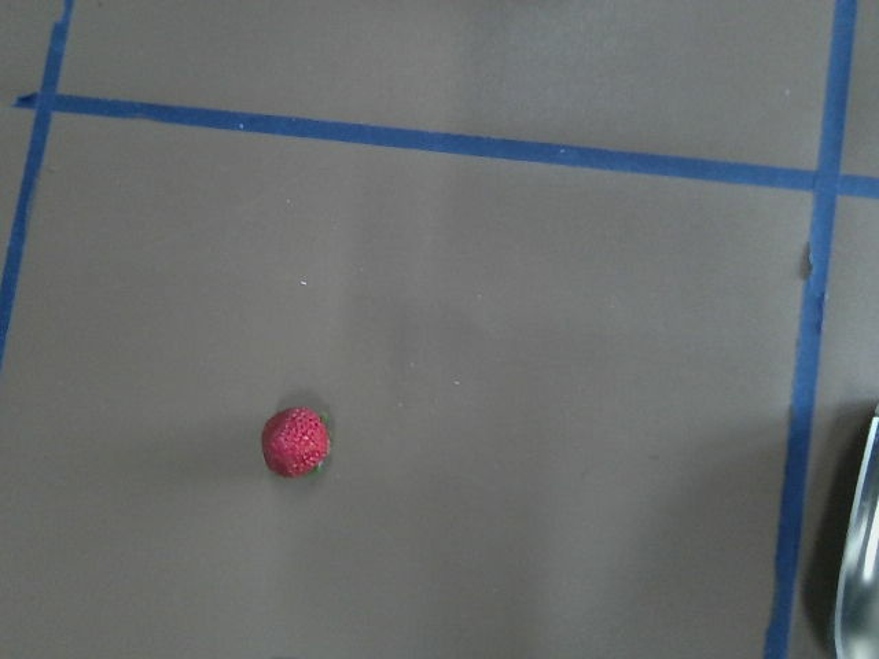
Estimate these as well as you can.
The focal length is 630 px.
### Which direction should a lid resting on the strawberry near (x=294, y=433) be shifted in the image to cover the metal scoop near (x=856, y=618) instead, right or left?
Right

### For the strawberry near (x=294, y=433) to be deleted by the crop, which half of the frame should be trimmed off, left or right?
Left

